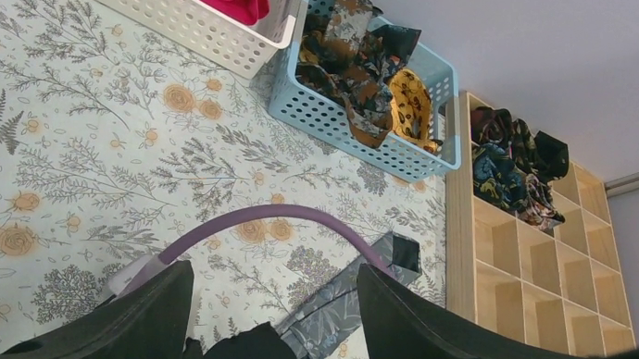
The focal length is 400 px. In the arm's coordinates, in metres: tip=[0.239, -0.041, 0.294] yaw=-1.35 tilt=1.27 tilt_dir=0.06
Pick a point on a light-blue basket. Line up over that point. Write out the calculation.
Light-blue basket: at (301, 107)
Going straight down, the gripper lands at: (144, 332)
Error right in the image ≈ 0.153 m
Error up in the image ≈ 0.285 m
Image right, in the arm's axes = (cos(yaw), sin(yaw)) = (cos(-1.35), sin(-1.35)) = (0.219, -0.976)
Image up, in the arm's axes = (-sin(yaw), cos(yaw)) = (0.976, 0.219)
Move = error right × image right + error up × image up = 0.153 × (0.219, -0.976) + 0.285 × (0.976, 0.219) = (0.312, -0.087) m
New position = tip + move = (0.239, -0.041) + (0.312, -0.087) = (0.551, -0.128) m
Length of the move = √(0.312² + (-0.087)²) = 0.324 m
Already lined up (within 0.02 m)? 0.324 ≥ 0.02, so no
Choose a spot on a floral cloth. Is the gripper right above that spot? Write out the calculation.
Floral cloth: at (82, 140)
Going straight down, the gripper lands at: (144, 332)
Error right in the image ≈ -0.087 m
Error up in the image ≈ 0.192 m
Image right, in the arm's axes = (cos(yaw), sin(yaw)) = (cos(-1.35), sin(-1.35)) = (0.219, -0.976)
Image up, in the arm's axes = (-sin(yaw), cos(yaw)) = (0.976, 0.219)
Move = error right × image right + error up × image up = -0.087 × (0.219, -0.976) + 0.192 × (0.976, 0.219) = (0.168, 0.127) m
New position = tip + move = (0.239, -0.041) + (0.168, 0.127) = (0.407, 0.086) m
Length of the move = √(0.168² + 0.127²) = 0.211 m
Lined up (within 0.02 m)? 0.211 ≥ 0.02, so no
